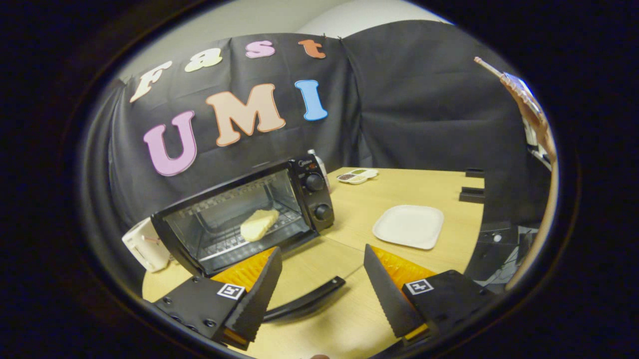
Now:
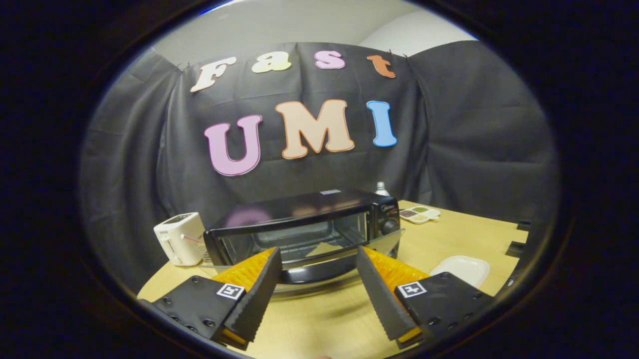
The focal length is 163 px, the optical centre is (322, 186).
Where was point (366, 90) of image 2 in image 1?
[294, 72]
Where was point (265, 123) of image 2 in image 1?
[198, 117]
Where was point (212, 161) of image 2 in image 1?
[154, 164]
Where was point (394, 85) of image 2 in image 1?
[324, 64]
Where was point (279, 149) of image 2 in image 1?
[213, 138]
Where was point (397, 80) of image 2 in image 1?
[327, 60]
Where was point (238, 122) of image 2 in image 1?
[173, 121]
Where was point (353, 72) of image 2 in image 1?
[282, 57]
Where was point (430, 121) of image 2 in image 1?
[361, 93]
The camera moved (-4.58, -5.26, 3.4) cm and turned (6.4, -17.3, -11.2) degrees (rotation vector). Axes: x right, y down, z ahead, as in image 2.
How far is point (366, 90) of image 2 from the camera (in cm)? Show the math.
In image 1: (294, 72)
Lens distortion: too large to triangulate
Depth ≈ 72.3 cm
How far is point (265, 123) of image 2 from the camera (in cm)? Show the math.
In image 1: (198, 117)
Lens distortion: too large to triangulate
Depth ≈ 63.7 cm
